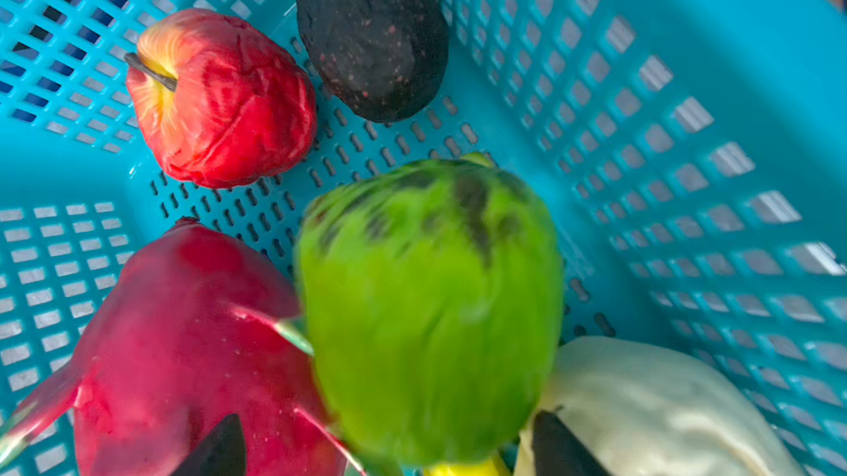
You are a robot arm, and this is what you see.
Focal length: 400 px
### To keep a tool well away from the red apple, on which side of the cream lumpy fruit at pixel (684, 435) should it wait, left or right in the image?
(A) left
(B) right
B

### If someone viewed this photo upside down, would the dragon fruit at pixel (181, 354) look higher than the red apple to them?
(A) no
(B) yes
B

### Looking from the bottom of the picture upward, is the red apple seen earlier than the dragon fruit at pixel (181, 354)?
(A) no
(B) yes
A

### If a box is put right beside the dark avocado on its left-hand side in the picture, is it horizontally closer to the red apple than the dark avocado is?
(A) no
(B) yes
B

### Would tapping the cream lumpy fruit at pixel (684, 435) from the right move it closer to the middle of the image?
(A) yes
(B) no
A

